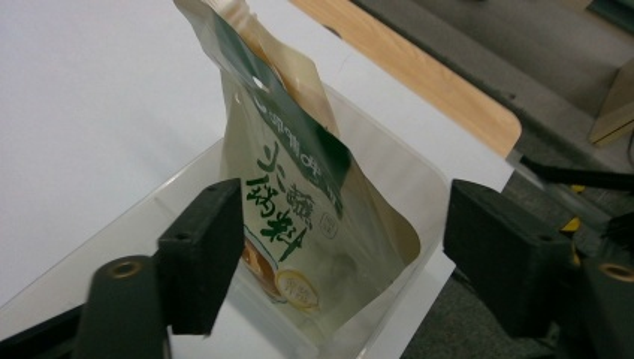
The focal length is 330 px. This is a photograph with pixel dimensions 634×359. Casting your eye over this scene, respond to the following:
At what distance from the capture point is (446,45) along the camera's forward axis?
4.482ft

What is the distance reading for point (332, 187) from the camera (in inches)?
4.21

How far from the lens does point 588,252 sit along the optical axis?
3.414 feet

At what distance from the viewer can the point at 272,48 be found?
0.116 meters

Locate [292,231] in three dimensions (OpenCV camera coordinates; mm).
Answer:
(-12, 26, 162)

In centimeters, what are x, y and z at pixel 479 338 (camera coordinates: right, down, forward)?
(43.9, 43.1, 86.9)

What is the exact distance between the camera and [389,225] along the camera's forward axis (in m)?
0.084

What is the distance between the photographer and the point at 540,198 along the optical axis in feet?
3.614

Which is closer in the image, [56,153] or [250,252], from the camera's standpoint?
[250,252]

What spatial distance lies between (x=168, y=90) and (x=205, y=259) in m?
0.270

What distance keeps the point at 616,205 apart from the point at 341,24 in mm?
1291

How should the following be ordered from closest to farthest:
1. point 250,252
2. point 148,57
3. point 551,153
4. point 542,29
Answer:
point 250,252, point 148,57, point 551,153, point 542,29

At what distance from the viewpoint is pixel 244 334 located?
21.5 centimetres

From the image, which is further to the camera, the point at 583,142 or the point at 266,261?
the point at 583,142

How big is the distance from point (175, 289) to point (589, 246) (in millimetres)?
1360

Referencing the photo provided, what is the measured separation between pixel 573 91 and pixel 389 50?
140.9cm

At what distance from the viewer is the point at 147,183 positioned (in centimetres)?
25.3
